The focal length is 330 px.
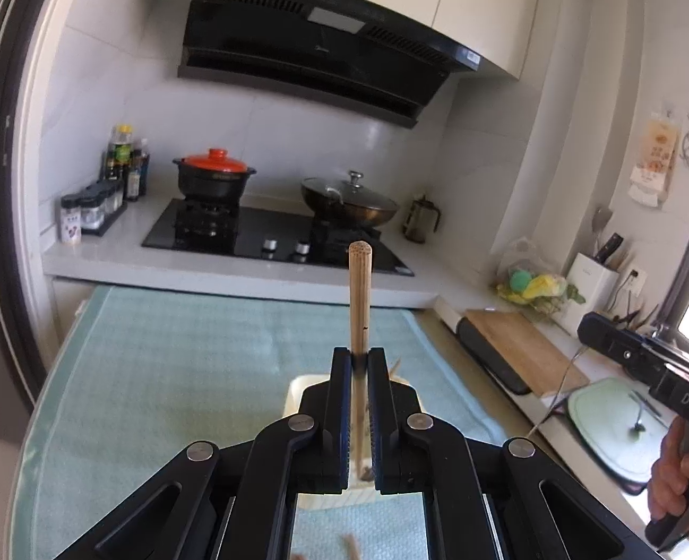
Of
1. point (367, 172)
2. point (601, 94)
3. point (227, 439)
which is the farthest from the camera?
point (367, 172)

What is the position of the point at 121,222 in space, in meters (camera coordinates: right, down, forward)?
(-0.627, -0.156, 0.756)

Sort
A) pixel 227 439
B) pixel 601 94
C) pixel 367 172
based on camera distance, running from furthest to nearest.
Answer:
pixel 367 172, pixel 601 94, pixel 227 439

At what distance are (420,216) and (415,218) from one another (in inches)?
1.03

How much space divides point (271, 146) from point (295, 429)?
1.19 meters

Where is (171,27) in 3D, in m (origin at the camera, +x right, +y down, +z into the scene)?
(-0.620, -0.875, 0.773)

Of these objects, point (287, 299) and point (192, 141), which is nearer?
point (287, 299)

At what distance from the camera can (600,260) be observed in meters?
0.80

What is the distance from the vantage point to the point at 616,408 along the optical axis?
51.7cm

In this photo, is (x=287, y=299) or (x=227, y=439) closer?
(x=227, y=439)

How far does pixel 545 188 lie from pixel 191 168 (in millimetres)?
1116

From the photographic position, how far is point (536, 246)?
0.99m

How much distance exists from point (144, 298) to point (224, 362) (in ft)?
0.81

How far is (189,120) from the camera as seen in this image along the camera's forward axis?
96.6cm

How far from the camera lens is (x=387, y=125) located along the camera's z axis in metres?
1.20

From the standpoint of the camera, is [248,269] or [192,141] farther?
[192,141]

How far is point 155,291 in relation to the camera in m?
0.63

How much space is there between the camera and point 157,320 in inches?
22.09

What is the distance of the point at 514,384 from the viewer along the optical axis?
1.958ft

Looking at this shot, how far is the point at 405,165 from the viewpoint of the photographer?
4.270 feet

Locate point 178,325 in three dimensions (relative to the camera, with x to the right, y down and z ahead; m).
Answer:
(-0.320, 0.088, 0.573)

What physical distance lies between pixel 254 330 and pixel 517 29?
122.6 cm

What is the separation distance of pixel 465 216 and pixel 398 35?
26.46 inches
